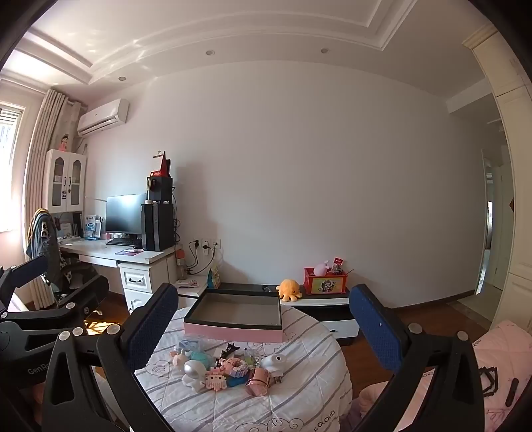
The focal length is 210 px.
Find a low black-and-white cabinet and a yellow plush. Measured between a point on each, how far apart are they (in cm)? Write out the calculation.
Low black-and-white cabinet: at (319, 300), depth ≈ 141.3 cm
Yellow plush: at (289, 289), depth ≈ 143.9 cm
Offset across the image ≈ 24.9 cm
Depth offset = 143.9 − 141.3 = 2.6 cm
Total distance = √(offset across the image² + depth offset²) = √(24.9² + 2.6²) = 25.0 cm
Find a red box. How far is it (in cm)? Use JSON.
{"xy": [325, 281], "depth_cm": 150.8}
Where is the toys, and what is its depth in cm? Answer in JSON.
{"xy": [229, 366], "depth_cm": 35.1}
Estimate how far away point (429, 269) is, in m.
1.655
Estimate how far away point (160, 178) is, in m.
1.435
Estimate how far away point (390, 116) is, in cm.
156.4
